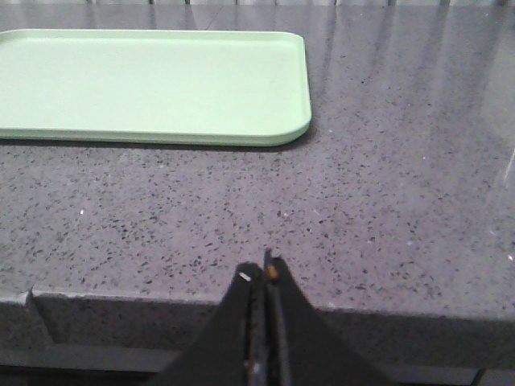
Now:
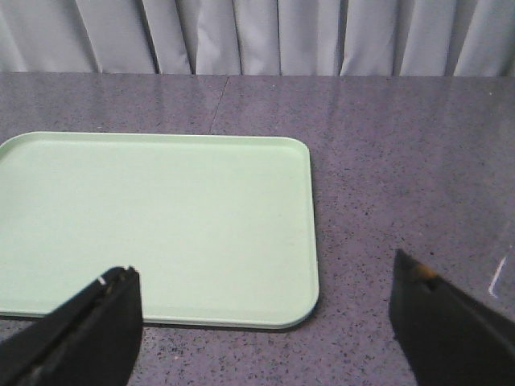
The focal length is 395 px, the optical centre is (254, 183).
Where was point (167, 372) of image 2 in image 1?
[152, 175]
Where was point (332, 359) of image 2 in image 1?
[325, 167]
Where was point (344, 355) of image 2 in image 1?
[338, 164]
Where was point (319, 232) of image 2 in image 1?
[314, 93]
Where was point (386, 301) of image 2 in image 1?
[382, 132]
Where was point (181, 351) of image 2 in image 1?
[167, 163]
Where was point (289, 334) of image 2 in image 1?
[281, 152]
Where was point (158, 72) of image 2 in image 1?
[152, 3]
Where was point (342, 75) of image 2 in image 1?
[338, 5]
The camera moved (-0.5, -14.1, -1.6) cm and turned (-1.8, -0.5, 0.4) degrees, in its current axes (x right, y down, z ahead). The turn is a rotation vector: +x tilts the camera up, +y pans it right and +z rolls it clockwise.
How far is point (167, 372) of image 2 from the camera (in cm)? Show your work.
Same point in image 1: (152, 175)
Lens distortion: small
Corrected for the turn = (152, 175) rotated by (1.8, 0.5, -0.4) degrees = (155, 163)
Disparity in y = 163 − 372 = -209 px
Pixels from centre = 163 − 183 = -20 px
Depth = (focal length × move down − pixels from centre × move ahead) ÷ disparity = (395 × (-14.1) − (-20) × (-1.6)) ÷ (-209) = (-5569.5 − 32) ÷ (-209) = -5601.5 ÷ (-209) = 26.8 cm
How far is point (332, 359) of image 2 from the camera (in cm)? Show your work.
Same point in image 1: (325, 167)
Lens distortion: small
Corrected for the turn = (325, 167) rotated by (1.8, 0.5, -0.4) degrees = (329, 154)
Disparity in y = 154 − 359 = -205 px
Pixels from centre = 154 − 183 = -29 px
Depth = (focal length × move down − pixels from centre × move ahead) ÷ disparity = (395 × (-14.1) − (-29) × (-1.6)) ÷ (-205) = (-5569.5 − 46.4) ÷ (-205) = -5615.9 ÷ (-205) = 27.4 cm
